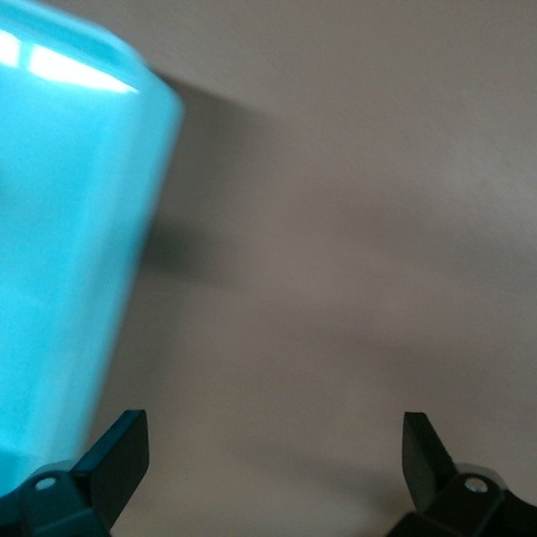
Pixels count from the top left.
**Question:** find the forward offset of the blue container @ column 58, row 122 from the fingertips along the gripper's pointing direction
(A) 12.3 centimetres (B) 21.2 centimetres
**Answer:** A

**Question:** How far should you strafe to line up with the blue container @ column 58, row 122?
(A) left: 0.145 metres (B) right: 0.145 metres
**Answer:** A

